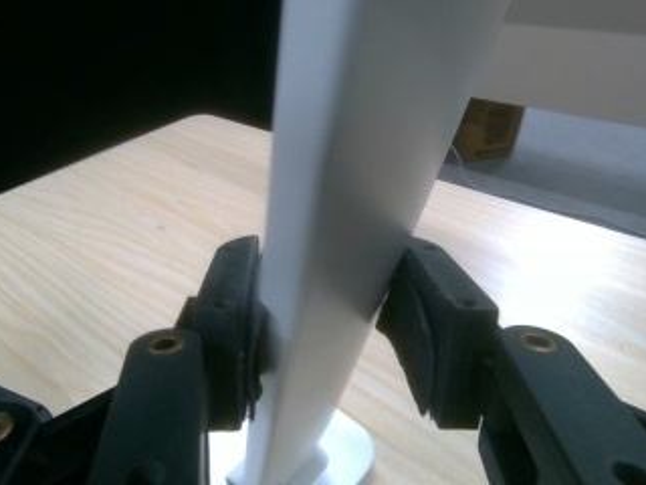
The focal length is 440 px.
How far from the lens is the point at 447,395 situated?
0.257 feet

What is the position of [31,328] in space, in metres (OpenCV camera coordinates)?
(-0.194, 0.057, 0.275)

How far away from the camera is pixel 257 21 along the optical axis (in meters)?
1.205

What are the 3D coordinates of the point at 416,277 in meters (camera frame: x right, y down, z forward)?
(0.018, 0.007, 0.088)

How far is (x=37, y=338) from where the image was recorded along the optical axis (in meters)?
0.269

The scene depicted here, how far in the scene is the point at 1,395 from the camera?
205mm

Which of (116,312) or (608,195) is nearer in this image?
(116,312)

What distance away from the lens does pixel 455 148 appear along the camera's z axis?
1.884 metres

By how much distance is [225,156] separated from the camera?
0.473 meters

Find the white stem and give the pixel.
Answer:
[344,152]

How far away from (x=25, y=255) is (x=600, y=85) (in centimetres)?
145.4

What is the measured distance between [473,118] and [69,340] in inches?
69.49

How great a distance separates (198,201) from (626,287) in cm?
33.6

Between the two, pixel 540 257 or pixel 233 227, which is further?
pixel 233 227

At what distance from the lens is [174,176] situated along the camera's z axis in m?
0.438

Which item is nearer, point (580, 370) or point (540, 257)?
point (580, 370)

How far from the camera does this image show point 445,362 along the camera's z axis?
0.254 ft

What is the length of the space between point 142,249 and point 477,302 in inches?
12.47
